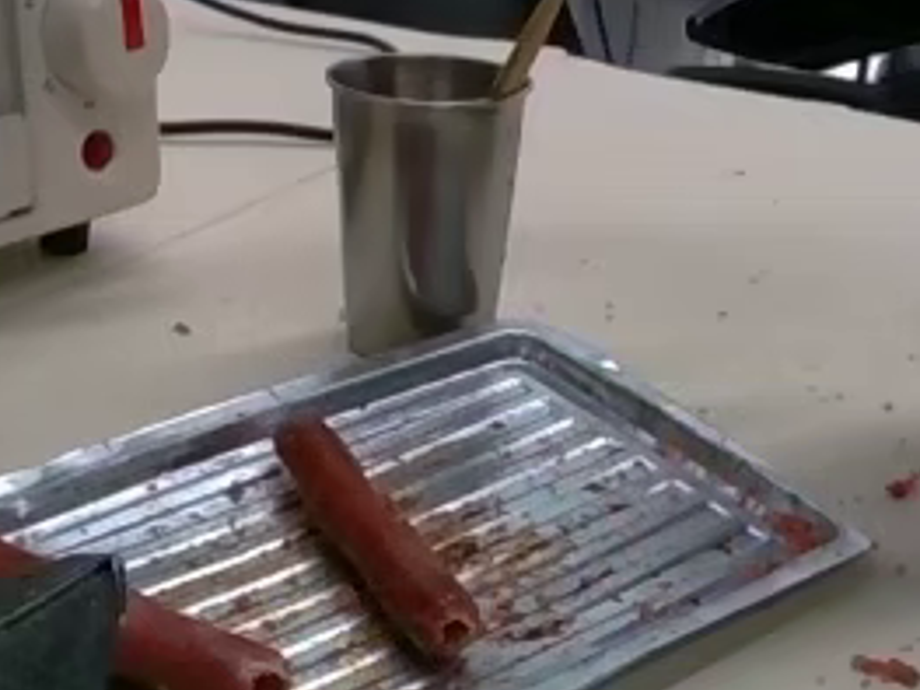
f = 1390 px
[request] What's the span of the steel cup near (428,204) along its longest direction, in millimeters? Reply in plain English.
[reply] The longest side of the steel cup near (428,204) is approximately 85 millimeters.
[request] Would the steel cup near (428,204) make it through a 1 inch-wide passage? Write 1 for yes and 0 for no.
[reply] 0
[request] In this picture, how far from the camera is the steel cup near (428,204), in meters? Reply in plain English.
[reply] The estimated depth of the steel cup near (428,204) from the camera is 0.405 meters.
